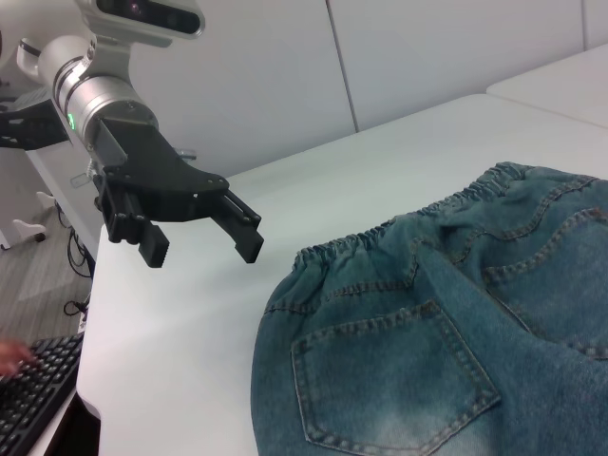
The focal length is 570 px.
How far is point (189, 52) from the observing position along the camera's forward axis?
78.2 cm

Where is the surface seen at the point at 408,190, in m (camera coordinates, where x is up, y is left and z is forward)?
(0.044, -0.111, 0.645)

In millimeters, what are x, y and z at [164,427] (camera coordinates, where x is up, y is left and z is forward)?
(-139, 102, 405)

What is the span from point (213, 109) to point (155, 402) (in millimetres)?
494

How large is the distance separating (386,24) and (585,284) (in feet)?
1.792

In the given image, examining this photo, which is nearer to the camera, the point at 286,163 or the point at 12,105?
the point at 286,163

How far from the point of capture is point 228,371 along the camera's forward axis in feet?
1.447

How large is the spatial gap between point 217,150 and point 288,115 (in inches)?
4.65

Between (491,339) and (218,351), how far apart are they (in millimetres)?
221

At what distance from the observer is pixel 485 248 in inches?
18.46

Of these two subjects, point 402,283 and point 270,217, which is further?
point 270,217

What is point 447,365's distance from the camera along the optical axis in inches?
14.50

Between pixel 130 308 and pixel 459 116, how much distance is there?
0.522m

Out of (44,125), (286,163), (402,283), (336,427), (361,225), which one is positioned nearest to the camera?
(336,427)

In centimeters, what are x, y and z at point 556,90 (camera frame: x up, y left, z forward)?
(19.3, -34.1, 80.7)

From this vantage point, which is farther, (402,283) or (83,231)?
(83,231)

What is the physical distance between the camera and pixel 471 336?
370 mm

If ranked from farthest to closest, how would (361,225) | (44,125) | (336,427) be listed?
(44,125)
(361,225)
(336,427)

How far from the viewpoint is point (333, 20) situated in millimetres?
807

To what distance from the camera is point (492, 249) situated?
1.531ft

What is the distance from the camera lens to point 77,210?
1.799 meters

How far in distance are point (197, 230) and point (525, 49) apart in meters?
0.580

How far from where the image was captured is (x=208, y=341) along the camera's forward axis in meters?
0.485
